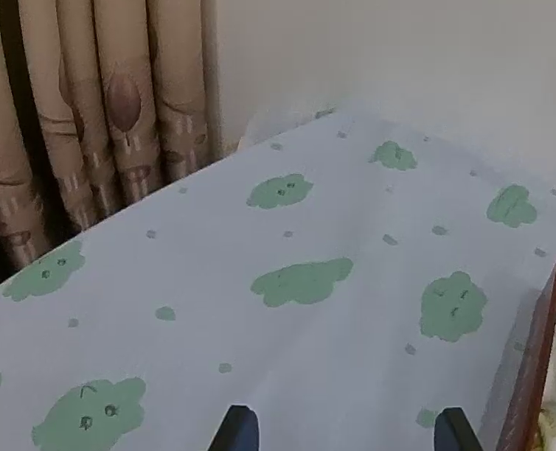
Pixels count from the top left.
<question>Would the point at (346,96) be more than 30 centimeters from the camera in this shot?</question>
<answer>yes</answer>
